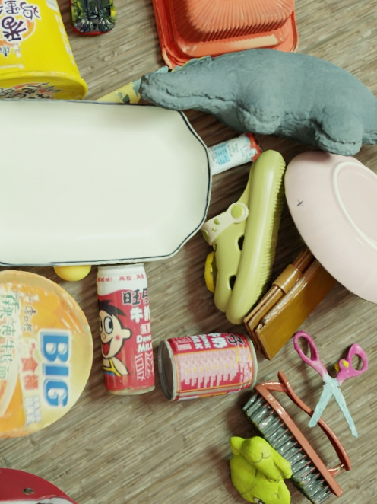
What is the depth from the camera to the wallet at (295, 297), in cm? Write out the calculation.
Edge pixels: (323, 268), (256, 348)
Physical size across the view ≈ 11.4 cm
Size in the image = √((323 - 256)² + (348 - 268)²) = 104 px
Focal length ≈ 700 px
Depth = focal length × physical size / size in the image = 700 × 11.4 / 104 = 76.7 cm
